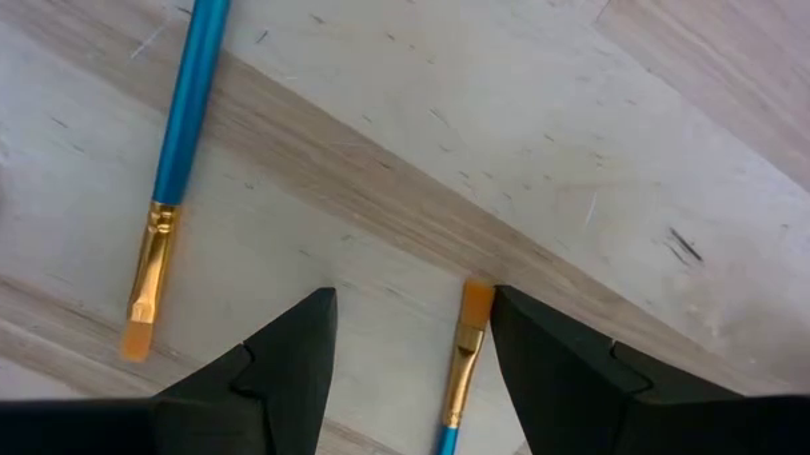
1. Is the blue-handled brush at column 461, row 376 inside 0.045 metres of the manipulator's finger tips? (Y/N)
Y
